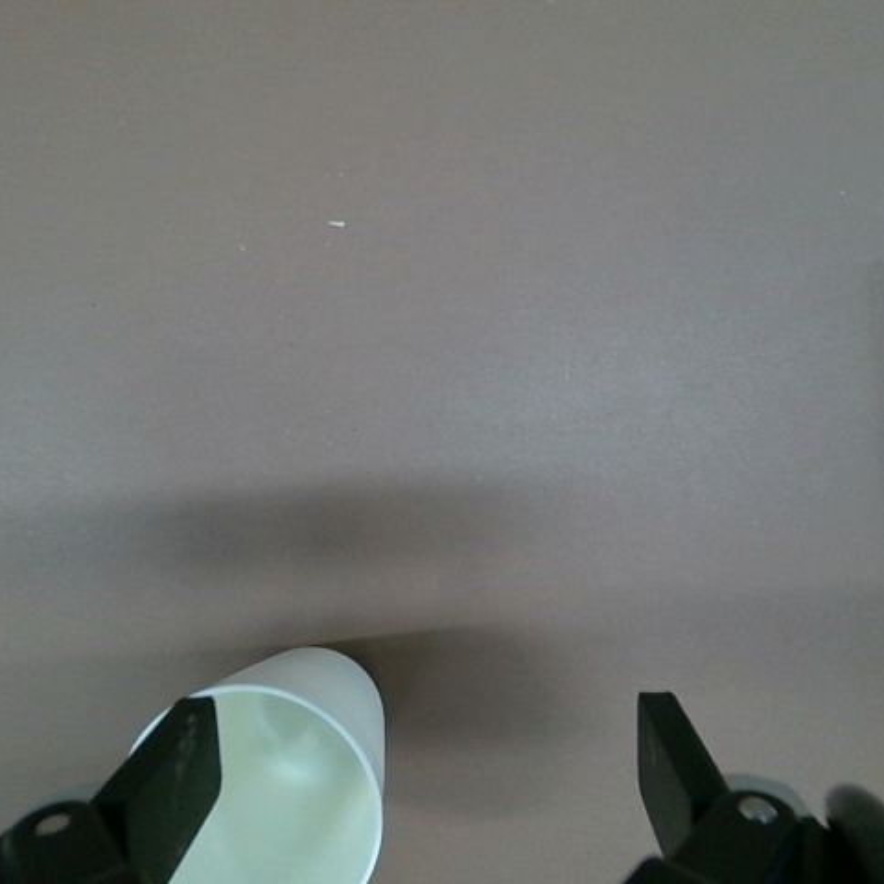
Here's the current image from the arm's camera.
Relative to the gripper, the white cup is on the left.
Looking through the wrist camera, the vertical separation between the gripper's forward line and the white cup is 8cm down.
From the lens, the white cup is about 23cm away.
